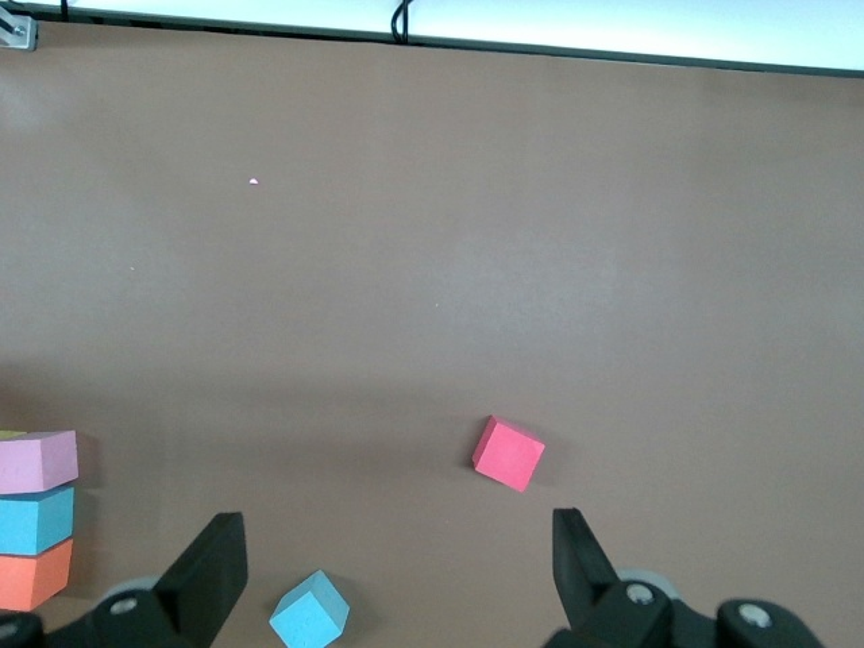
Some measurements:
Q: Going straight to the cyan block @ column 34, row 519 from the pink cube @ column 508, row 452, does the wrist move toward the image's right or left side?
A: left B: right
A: A
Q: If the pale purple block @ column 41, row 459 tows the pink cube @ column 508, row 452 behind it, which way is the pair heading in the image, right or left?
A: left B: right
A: A
